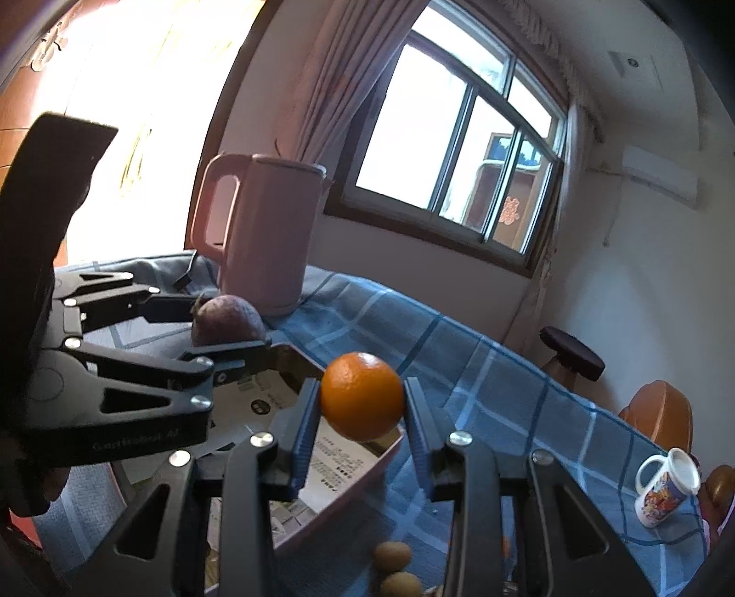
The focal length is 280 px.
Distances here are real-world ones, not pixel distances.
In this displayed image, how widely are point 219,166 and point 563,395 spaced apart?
0.60m

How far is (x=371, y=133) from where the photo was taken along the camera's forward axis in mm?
1040

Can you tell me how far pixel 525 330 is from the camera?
2131mm

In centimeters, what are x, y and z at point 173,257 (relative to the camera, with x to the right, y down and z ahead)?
(-32.5, -9.9, 40.8)

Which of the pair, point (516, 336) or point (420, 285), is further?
point (516, 336)

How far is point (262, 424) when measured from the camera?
0.22 m

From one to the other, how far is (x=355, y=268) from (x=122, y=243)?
3.711 feet

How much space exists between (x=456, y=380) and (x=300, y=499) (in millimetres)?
266

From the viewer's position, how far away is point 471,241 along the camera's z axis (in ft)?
5.37

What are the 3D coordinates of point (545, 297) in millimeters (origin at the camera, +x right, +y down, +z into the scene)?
(1739, -159, 2203)

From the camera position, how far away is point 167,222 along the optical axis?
926 millimetres

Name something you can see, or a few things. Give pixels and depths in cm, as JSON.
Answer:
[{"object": "orange", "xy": [362, 402], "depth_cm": 10.1}]

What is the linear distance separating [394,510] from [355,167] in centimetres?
120.9

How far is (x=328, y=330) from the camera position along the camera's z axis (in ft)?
1.32

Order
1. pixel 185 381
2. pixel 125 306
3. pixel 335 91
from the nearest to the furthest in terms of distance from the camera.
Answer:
pixel 185 381 → pixel 125 306 → pixel 335 91

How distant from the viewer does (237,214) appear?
13.91 inches

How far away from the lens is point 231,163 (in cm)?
32.0

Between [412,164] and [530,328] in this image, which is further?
[530,328]
